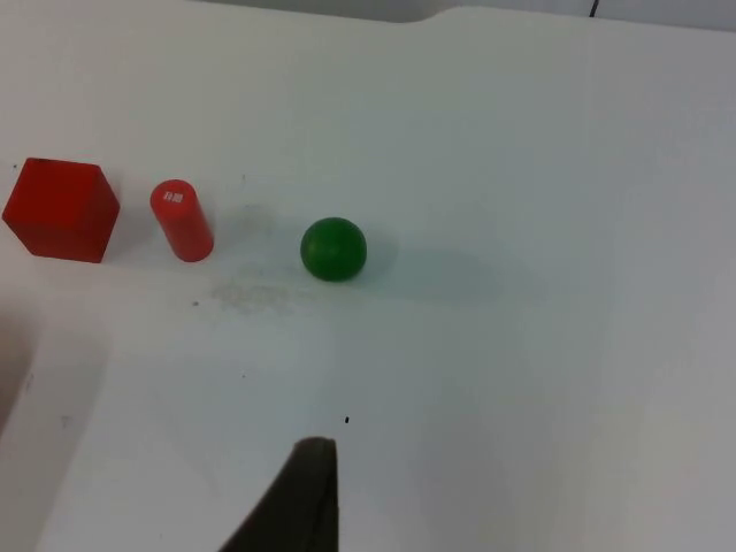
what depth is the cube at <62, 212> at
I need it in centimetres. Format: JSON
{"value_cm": 45}

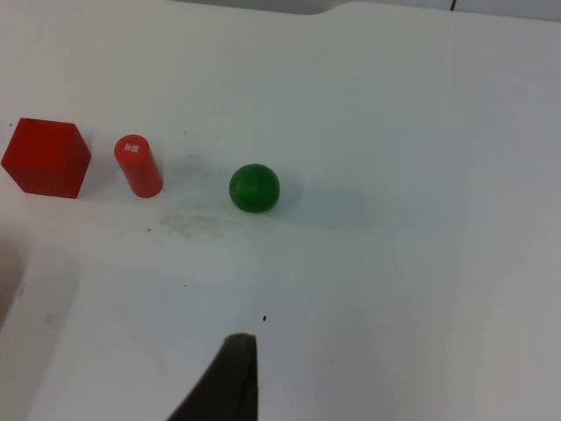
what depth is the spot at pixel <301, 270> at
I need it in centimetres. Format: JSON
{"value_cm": 46}

